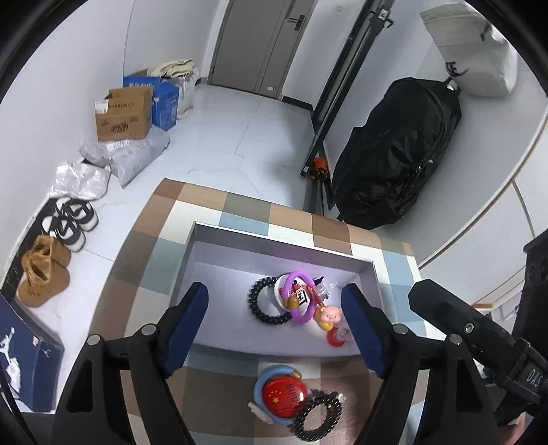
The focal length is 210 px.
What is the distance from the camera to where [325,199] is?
1010 millimetres

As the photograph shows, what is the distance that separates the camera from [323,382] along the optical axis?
0.541 feet

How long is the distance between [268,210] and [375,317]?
0.747 feet

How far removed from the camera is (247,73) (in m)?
1.754

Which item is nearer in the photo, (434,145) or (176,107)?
(434,145)

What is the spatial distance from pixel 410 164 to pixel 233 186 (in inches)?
28.79

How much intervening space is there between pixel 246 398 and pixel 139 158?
3.090 ft

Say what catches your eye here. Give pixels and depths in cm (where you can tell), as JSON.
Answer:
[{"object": "door", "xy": [260, 48]}, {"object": "black backpack", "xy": [397, 154], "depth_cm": 36.8}]

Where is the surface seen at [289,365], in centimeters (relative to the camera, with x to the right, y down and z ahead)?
(1.5, 12.3, 16.8)

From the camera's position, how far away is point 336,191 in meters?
0.586

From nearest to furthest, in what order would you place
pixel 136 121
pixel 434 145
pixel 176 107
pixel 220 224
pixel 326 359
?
1. pixel 326 359
2. pixel 220 224
3. pixel 434 145
4. pixel 136 121
5. pixel 176 107

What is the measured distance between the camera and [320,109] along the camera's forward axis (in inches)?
69.43

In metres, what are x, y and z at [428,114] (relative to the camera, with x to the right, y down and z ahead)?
(0.311, -0.239, 0.287)

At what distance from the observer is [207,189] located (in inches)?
10.92

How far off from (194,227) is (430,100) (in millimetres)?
486

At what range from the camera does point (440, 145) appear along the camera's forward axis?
31.0 centimetres

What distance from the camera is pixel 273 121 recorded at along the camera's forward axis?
1.532 m

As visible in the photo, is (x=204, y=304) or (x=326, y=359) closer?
(x=204, y=304)
